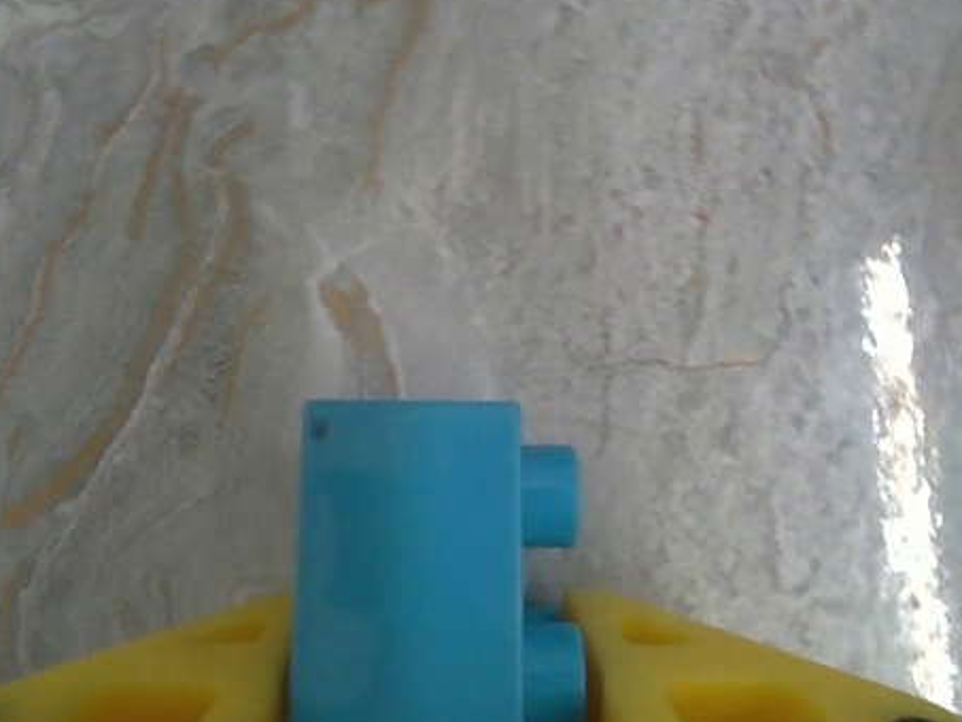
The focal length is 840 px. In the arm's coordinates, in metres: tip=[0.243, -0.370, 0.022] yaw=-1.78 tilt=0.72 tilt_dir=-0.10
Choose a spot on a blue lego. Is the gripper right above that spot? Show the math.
Blue lego: pixel (425, 676)
Going straight down, the gripper lands at: (440, 639)
Gap right in the image ≈ 0.002 m
Gap up in the image ≈ -0.001 m
Image right, in the arm's axes = (cos(yaw), sin(yaw)) = (cos(-1.78), sin(-1.78)) = (-0.208, -0.978)
Image up, in the arm's axes = (-sin(yaw), cos(yaw)) = (0.978, -0.208)
Move = gap right · image right + gap up · image up = 0.002 · (-0.208, -0.978) + (-0.001) · (0.978, -0.208) = (-0.001, -0.002) m
New position = tip + move = (0.243, -0.370) + (-0.001, -0.002) = (0.242, -0.372) m
Length of the move = √((-0.001)² + (-0.002)²) = 0.002 m
Lined up (within 0.02 m)? 0.002 < 0.02, so yes
